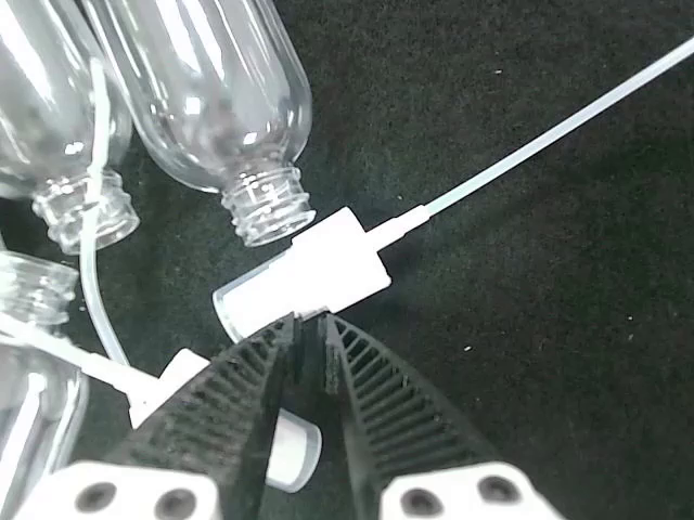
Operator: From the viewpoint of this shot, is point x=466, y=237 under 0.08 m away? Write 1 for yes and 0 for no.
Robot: 0
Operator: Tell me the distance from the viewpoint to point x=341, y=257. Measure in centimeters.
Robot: 13.6
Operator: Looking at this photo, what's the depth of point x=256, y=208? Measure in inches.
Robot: 5.0
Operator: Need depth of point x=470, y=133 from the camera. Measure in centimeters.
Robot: 14.5
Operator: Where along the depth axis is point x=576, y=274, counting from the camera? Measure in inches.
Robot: 5.7
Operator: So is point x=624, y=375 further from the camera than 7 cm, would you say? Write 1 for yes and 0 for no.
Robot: 1
